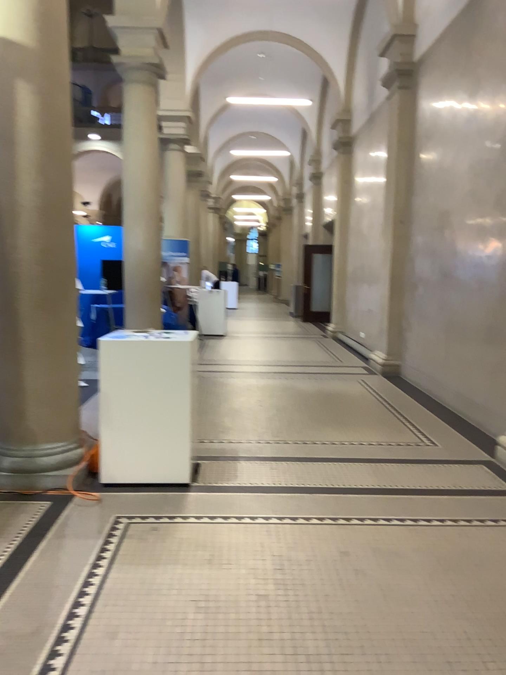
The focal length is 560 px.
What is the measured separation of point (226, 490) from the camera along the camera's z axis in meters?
3.71

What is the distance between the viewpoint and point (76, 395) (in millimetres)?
3930

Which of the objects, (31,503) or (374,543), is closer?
(374,543)

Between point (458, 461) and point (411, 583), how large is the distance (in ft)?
6.20

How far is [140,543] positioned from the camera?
2.96 m

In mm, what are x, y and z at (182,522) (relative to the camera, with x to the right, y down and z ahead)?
(-404, 1107, 3223)

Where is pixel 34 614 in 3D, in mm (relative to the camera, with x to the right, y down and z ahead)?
(-905, 1181, 2324)

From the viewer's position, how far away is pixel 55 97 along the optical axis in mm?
3566

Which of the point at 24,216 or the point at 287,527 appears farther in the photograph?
the point at 24,216

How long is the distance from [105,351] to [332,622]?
216 centimetres

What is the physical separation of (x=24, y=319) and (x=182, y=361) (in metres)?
1.05

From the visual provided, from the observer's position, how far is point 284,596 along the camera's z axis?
2510 mm

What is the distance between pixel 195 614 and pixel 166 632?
0.52 feet

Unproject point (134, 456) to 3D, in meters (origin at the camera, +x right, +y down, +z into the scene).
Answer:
(-0.78, 0.84, 3.73)

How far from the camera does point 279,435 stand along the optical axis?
4.86 meters

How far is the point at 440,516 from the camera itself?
10.9ft

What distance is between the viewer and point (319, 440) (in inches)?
187

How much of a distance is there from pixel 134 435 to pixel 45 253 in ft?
4.34

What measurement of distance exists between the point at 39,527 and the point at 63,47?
2.96 meters

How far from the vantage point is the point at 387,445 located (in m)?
4.66
